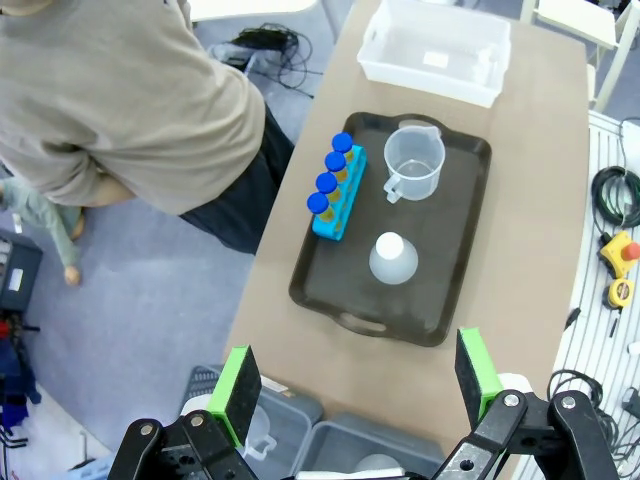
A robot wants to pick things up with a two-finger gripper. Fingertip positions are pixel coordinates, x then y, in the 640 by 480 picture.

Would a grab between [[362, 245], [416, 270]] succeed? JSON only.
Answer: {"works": true}

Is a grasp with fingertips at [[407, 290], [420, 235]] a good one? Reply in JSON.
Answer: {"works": false, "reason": "misses"}

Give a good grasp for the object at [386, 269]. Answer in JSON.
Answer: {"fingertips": [[372, 277], [416, 237]]}

